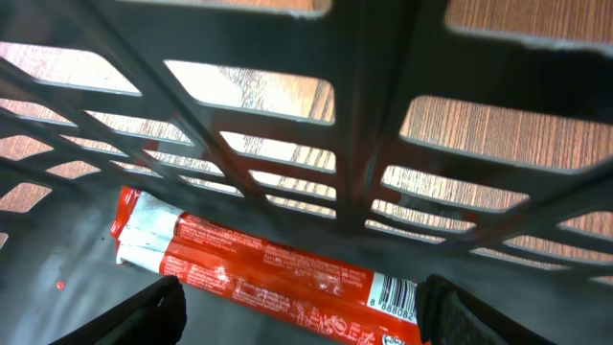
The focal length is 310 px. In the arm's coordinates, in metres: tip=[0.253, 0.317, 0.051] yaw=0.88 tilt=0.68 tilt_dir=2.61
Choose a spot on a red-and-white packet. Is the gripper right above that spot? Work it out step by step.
Red-and-white packet: pixel (343, 301)
Spot straight below the gripper: (313, 275)
Offset right in the image ≈ 0.011 m
Offset up in the image ≈ -0.009 m
Image right, in the arm's axes = (cos(yaw), sin(yaw)) = (cos(0.88), sin(0.88)) = (0.637, 0.771)
Image up, in the arm's axes = (-sin(yaw), cos(yaw)) = (-0.771, 0.637)
Move = offset right · image right + offset up · image up = 0.011 · (0.637, 0.771) + (-0.009) · (-0.771, 0.637) = (0.014, 0.003) m
New position = tip + move = (0.253, 0.317) + (0.014, 0.003) = (0.267, 0.320) m
Length of the move = √(0.014² + 0.003²) = 0.014 m
Lined up (within 0.02 m)? 0.014 < 0.02, so yes
